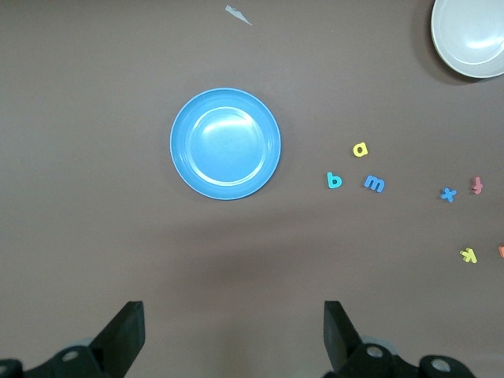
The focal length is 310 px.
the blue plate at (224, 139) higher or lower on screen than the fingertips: Higher.
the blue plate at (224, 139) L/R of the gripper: Left.
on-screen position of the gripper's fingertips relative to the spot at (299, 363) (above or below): Above.
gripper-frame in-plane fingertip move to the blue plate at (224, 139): 4.5 centimeters left / 12.4 centimeters up.
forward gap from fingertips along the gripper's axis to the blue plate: 41.0 centimeters.
